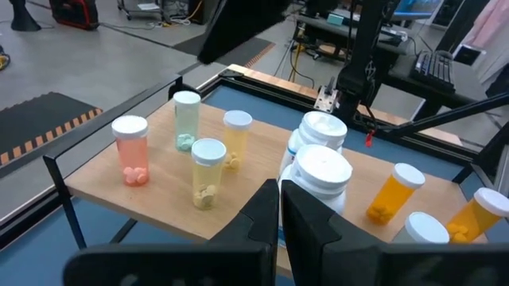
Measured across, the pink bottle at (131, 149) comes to 2.3 centimetres.
